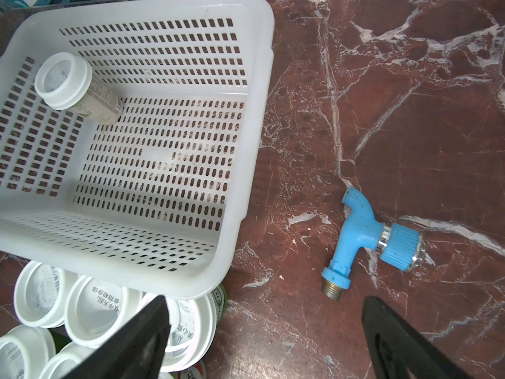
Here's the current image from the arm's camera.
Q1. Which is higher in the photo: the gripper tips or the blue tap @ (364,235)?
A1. the blue tap @ (364,235)

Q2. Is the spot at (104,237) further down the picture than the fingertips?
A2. no

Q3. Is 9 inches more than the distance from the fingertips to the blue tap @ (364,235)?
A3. yes

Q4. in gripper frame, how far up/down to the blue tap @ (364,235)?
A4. down 1.9 inches

